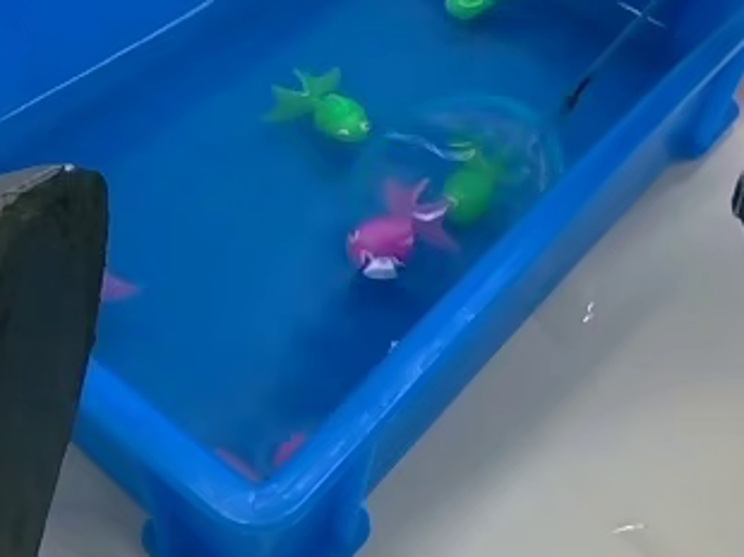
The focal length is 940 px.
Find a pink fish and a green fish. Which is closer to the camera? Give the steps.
Pink fish: pixel (380, 243), depth ≈ 28.9 cm
Green fish: pixel (337, 116), depth ≈ 32.4 cm
Depths: 28.9 < 32.4
Closer to the camera: pink fish
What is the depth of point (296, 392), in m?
0.264
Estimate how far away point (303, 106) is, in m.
0.330
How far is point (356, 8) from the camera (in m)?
0.371
